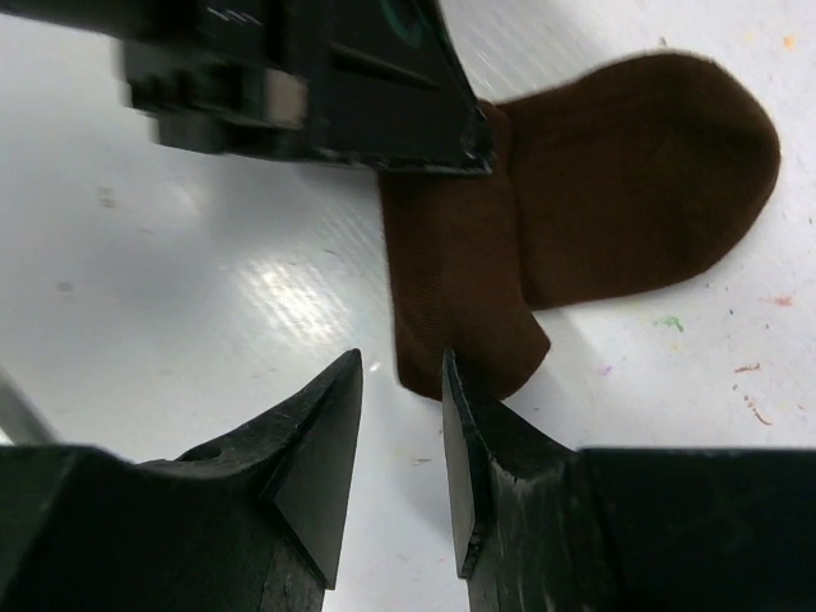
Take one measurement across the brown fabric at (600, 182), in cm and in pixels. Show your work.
Physical size ≈ 13.6 cm
Opposite edges: (394, 314), (745, 91)
Size in the image = √((745 − 394)² + (314 − 91)²) = 416 px
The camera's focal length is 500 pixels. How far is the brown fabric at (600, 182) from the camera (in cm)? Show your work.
Distance = focal length × physical size / size in the image = 500 × 13.6 / 416 = 16.3 cm
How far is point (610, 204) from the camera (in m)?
0.176
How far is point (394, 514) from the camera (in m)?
0.194
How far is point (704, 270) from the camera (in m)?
0.177
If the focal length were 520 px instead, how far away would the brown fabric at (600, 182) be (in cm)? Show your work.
Distance = focal length × physical size / size in the image = 520 × 13.6 / 416 = 17.0 cm
